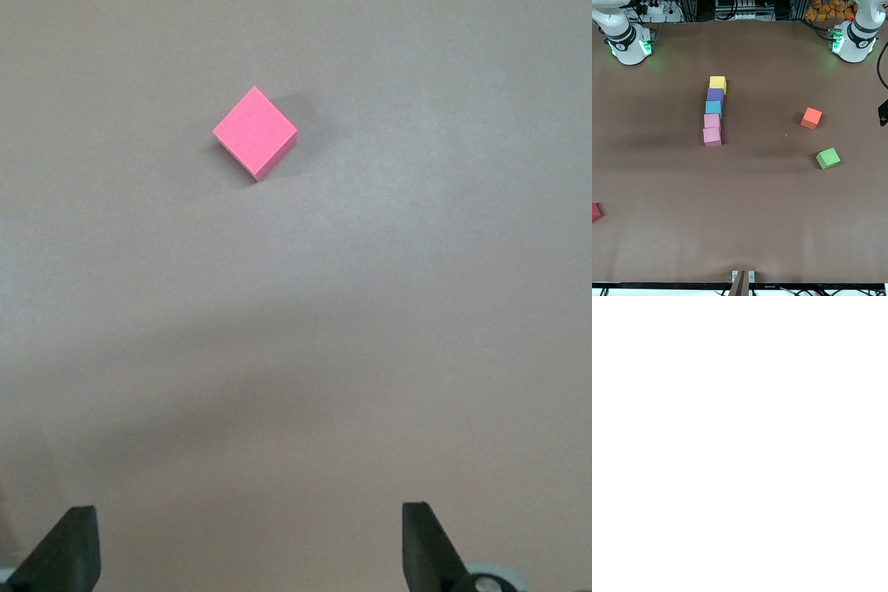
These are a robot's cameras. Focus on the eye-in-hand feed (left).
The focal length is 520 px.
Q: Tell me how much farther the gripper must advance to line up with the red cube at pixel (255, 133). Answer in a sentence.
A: The remaining forward travel before the fingers are even with the red cube at pixel (255, 133) is 0.357m.
